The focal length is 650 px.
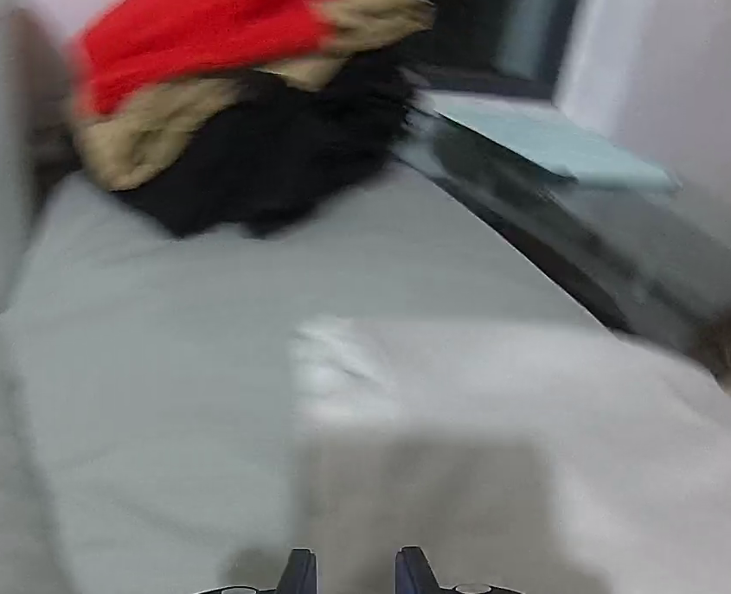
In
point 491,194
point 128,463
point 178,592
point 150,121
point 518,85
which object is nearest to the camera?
point 178,592

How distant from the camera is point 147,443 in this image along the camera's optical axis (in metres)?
0.255

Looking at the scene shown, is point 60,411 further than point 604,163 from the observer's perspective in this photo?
No

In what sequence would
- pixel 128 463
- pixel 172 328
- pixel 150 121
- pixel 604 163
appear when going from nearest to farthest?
1. pixel 128 463
2. pixel 172 328
3. pixel 150 121
4. pixel 604 163

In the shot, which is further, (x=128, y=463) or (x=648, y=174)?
(x=648, y=174)

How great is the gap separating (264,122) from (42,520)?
24.2 cm

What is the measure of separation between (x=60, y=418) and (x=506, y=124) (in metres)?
0.671

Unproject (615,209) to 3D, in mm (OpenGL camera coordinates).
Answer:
(263, 99, -643)

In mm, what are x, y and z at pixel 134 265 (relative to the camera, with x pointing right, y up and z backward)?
(-131, 21, -351)

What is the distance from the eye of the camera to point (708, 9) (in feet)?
3.222

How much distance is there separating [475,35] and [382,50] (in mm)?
549

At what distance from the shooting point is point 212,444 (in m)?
0.248

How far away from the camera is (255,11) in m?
0.370

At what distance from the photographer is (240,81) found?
36.0 centimetres

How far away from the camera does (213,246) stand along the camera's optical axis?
1.163 feet

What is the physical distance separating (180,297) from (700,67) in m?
1.132

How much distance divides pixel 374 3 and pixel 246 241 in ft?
0.577

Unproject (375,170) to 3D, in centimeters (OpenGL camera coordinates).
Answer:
(0.6, 8.6, -43.0)

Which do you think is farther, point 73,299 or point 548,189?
point 548,189

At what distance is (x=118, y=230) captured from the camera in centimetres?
38.5

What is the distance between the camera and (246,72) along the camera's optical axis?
0.361 meters

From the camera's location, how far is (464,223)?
41.2 cm

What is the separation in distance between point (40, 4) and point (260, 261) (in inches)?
14.38
